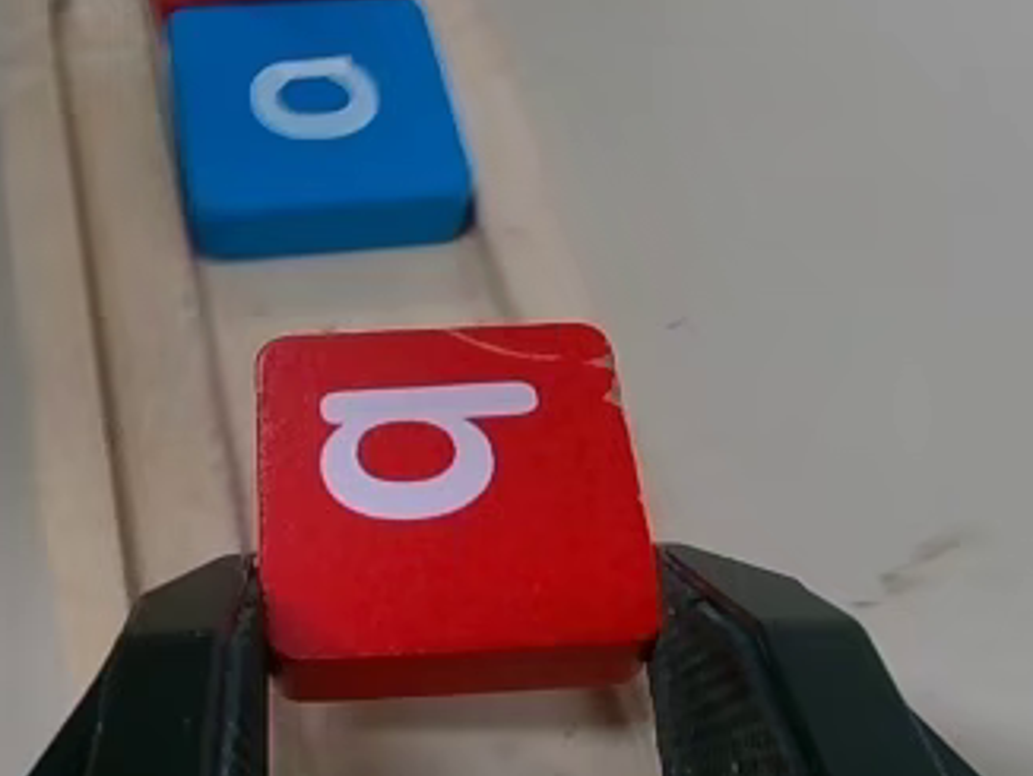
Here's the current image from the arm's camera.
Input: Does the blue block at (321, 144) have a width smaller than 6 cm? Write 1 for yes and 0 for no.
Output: 1
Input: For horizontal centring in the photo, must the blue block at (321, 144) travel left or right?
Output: right
